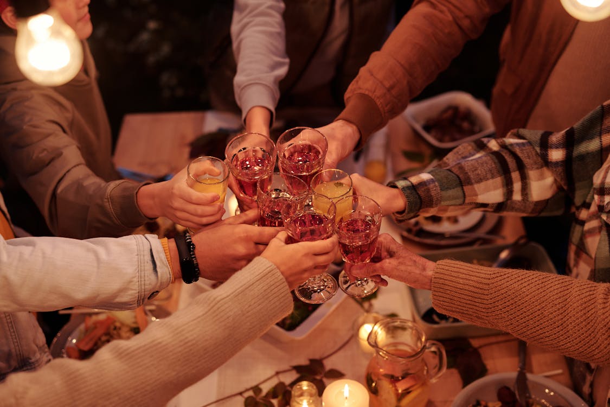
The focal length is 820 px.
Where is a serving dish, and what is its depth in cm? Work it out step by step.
Pixel: (274, 328)
Edges: (181, 294), (323, 319)
Size in the image = √((323 − 181)² + (319 − 294)²) = 144 px
Real size ≈ 23.9 cm
Depth = focal length × real size ÷ size in the image = 820 × 23.9 ÷ 144 = 136.1 cm
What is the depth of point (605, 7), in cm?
114.7
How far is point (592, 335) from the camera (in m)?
1.099
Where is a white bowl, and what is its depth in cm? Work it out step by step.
Pixel: (438, 106)
Edges: (403, 113), (490, 118)
Size in the image = √((490 − 403)² + (118 − 113)²) = 87 px
Real size ≈ 19.3 cm
Depth = focal length × real size ÷ size in the image = 820 × 19.3 ÷ 87 = 181.9 cm
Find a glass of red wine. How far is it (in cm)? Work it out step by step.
Pixel: (307, 231)
Edges: (307, 196), (318, 303)
Size in the image = √((318 − 307)² + (303 − 196)²) = 108 px
Real size ≈ 15.5 cm
Depth = focal length × real size ÷ size in the image = 820 × 15.5 ÷ 108 = 117.7 cm
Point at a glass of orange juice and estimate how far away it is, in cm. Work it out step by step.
Pixel: (333, 188)
Edges: (321, 171), (349, 210)
Size in the image = √((349 − 321)² + (210 − 171)²) = 48 px
Real size ≈ 7.3 cm
Depth = focal length × real size ÷ size in the image = 820 × 7.3 ÷ 48 = 124.7 cm
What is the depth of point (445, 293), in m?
1.162
